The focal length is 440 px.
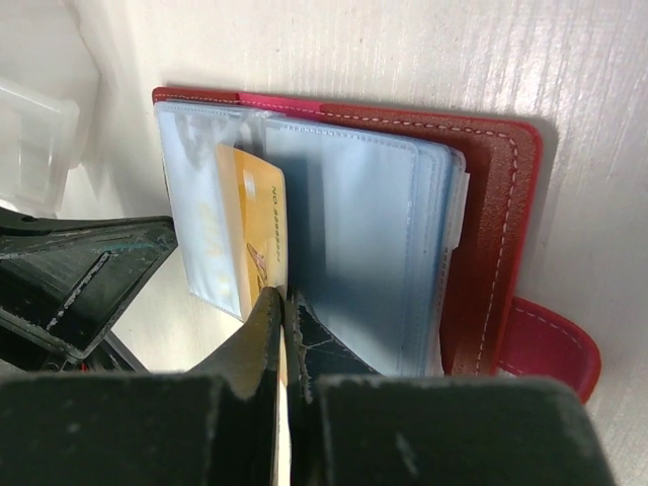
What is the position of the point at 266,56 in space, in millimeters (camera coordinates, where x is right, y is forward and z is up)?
(-19, 139, 60)

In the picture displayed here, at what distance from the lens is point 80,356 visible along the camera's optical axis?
0.699ft

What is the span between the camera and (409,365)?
0.13 m

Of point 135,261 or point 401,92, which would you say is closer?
point 401,92

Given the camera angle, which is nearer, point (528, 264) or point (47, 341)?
point (528, 264)

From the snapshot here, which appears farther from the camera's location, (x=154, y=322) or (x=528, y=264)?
(x=154, y=322)

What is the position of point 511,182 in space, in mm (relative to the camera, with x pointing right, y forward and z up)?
(41, 101, 13)

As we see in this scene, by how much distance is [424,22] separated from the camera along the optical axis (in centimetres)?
10.1

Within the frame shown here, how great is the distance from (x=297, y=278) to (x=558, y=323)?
0.08m

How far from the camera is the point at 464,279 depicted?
0.387ft

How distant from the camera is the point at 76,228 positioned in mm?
207

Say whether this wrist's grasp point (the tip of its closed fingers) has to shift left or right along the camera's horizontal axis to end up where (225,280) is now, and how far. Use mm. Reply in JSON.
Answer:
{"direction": "left", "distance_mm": 29}

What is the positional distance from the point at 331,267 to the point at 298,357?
2.47 inches

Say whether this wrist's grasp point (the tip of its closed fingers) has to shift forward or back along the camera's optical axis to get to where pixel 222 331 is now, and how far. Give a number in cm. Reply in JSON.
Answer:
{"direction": "forward", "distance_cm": 8.6}

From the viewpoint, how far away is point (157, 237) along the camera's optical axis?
0.680 feet

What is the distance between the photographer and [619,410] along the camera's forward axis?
102mm

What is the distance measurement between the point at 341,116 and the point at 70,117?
154 millimetres

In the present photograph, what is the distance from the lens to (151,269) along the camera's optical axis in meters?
0.22

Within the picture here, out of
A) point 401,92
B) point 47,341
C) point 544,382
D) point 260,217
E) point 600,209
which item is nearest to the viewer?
point 544,382

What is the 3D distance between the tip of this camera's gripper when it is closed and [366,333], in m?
0.03

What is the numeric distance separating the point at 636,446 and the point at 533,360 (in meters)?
0.03

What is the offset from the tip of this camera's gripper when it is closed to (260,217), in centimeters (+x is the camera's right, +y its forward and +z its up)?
(-0.8, 0.3, 2.6)

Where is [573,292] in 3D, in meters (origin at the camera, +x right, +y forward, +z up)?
(0.054, 0.100, -0.011)

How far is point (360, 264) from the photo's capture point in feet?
0.44

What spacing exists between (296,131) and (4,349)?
0.18 m

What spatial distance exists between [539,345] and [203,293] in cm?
14.4

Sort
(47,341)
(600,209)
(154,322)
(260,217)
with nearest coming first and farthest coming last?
(600,209)
(260,217)
(47,341)
(154,322)
